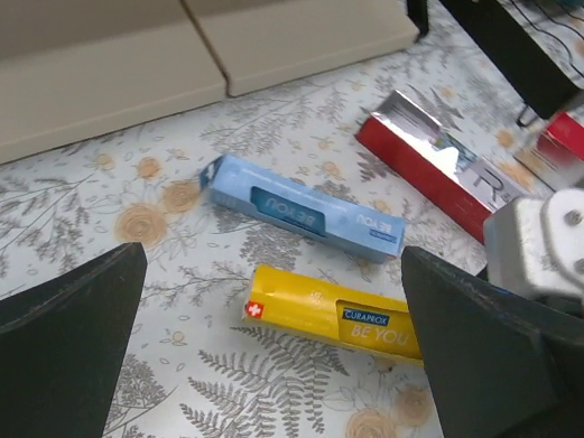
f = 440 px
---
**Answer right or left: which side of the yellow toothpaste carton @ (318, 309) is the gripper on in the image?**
left

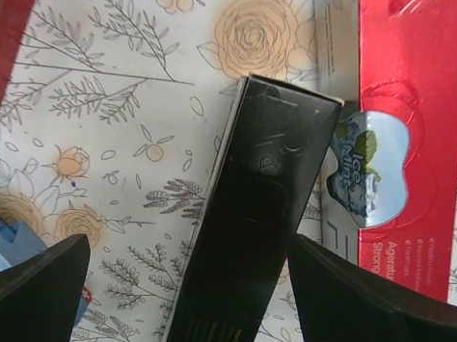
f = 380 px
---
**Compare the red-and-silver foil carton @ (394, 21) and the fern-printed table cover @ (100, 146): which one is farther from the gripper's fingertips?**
red-and-silver foil carton

